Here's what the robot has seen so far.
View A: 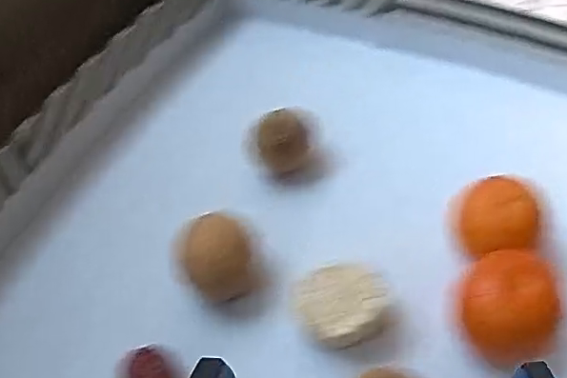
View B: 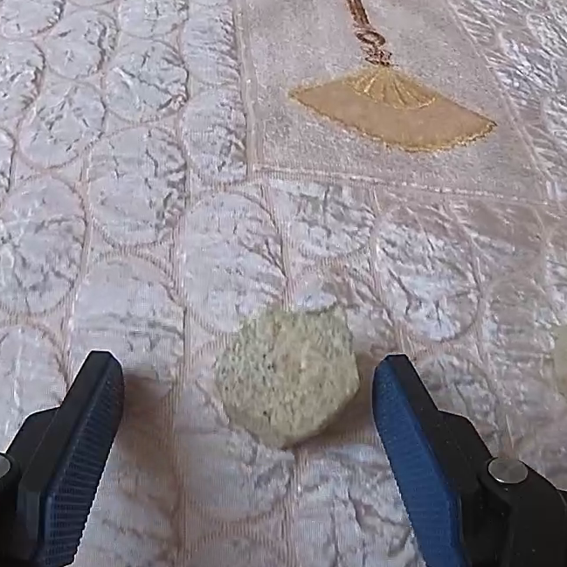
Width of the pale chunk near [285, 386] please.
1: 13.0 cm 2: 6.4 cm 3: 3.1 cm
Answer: 3
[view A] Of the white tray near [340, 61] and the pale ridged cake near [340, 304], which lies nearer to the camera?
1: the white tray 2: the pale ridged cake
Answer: 2
